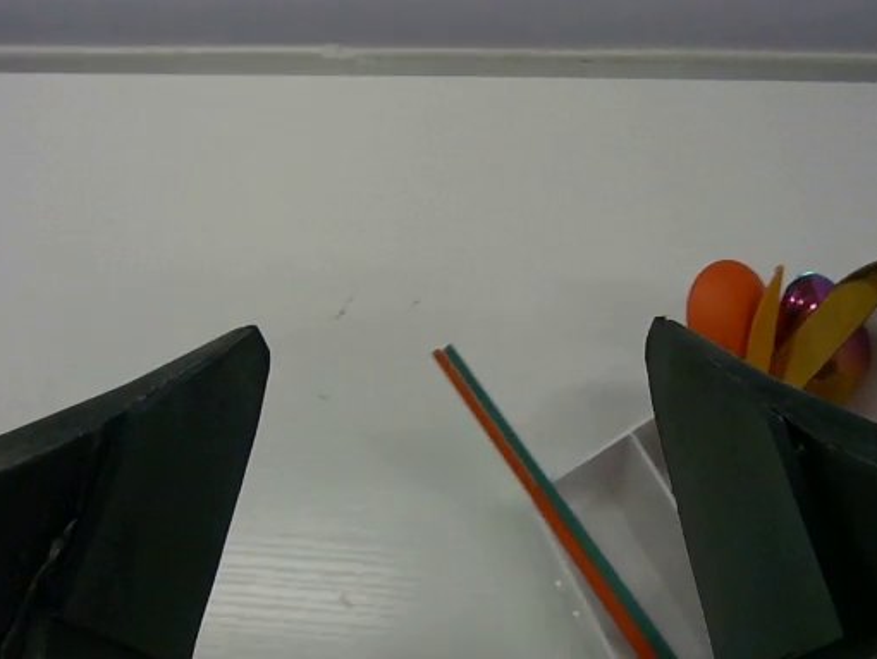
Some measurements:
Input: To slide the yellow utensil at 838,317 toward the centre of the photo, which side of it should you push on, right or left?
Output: right
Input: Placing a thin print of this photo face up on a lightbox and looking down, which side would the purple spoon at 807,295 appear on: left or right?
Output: right
